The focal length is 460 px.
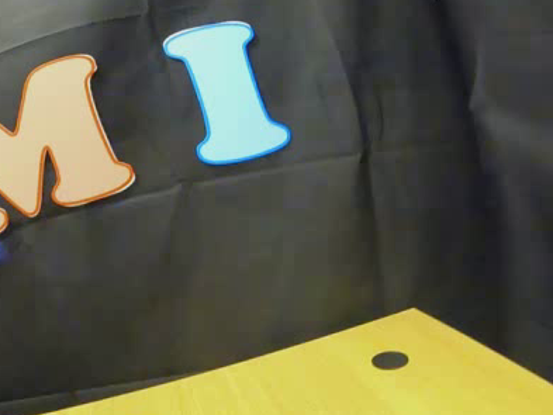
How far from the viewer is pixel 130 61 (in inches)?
32.39

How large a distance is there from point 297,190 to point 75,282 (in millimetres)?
449

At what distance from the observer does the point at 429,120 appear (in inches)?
38.42

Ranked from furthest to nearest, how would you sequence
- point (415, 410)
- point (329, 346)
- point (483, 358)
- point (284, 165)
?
point (284, 165) > point (329, 346) > point (483, 358) > point (415, 410)

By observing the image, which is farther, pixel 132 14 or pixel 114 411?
pixel 132 14

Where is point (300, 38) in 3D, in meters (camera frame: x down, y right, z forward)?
(-0.403, 0.064, 0.910)

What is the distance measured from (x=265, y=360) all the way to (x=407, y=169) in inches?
20.97

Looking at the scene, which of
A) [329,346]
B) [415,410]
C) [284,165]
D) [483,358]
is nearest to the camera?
[415,410]

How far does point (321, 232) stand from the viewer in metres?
0.89

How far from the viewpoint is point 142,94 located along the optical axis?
0.82 metres

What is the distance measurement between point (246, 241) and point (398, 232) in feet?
1.04

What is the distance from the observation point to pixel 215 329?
0.82 m

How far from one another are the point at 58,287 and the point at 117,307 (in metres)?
0.12

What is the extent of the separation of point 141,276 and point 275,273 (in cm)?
24.5

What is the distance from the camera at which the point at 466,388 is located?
21.02 inches

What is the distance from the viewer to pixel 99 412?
57.4 cm

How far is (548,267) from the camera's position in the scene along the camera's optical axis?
3.060 ft

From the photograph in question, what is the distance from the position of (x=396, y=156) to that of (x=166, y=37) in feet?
1.69

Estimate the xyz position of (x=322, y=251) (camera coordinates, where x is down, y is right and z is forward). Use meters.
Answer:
(0.091, 0.089, 0.887)

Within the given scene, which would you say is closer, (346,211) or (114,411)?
(114,411)

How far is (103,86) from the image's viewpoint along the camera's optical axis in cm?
80.6

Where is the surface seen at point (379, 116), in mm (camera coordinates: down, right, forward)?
(-224, 213, 939)

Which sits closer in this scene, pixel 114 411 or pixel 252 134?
pixel 114 411
